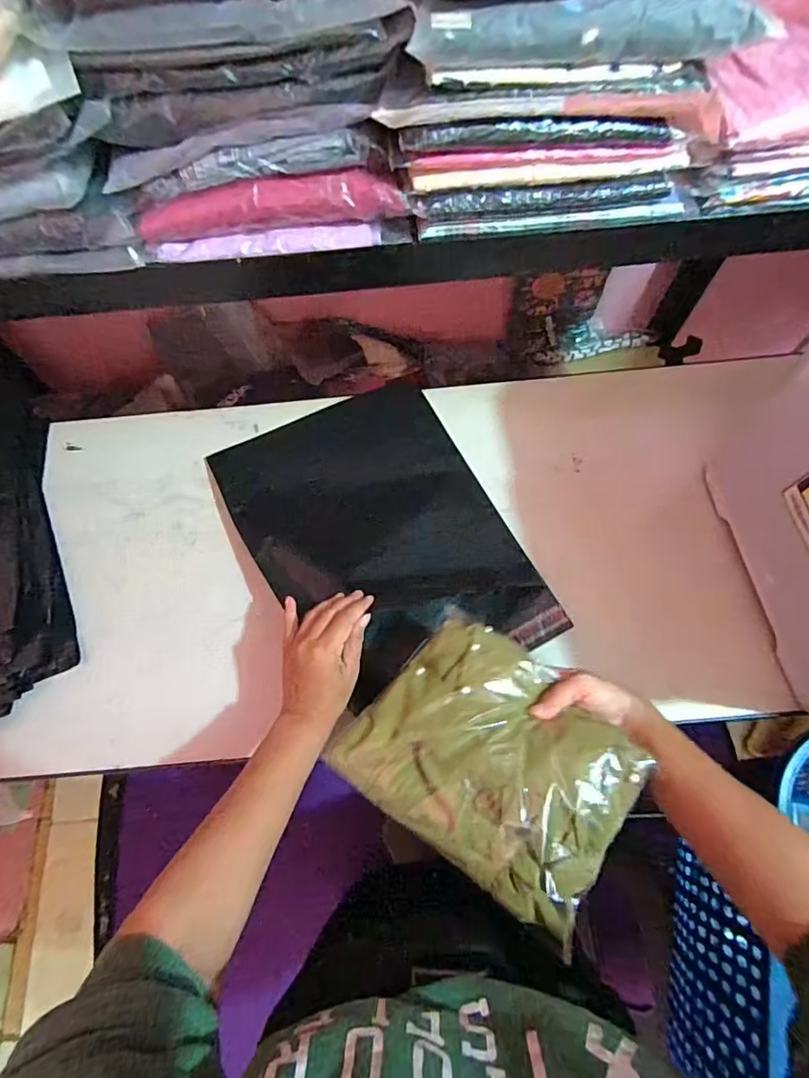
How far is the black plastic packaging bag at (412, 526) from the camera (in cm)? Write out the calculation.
Opposite edges: (364, 394), (528, 648)
Physical span ≈ 34.6 cm
Span in pixels = √((528 − 364)² + (648 − 394)²) = 302 px
Focal length ≈ 510 px
Distance from the camera = focal length × physical span ÷ span in pixels = 510 × 34.6 ÷ 302 = 58.4 cm
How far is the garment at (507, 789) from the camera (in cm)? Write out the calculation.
Opposite edges: (329, 741), (573, 939)
Physical span ≈ 26.6 cm
Span in pixels = √((573 − 329)² + (939 − 741)²) = 314 px
Distance from the camera = focal length × physical span ÷ span in pixels = 510 × 26.6 ÷ 314 = 43.2 cm
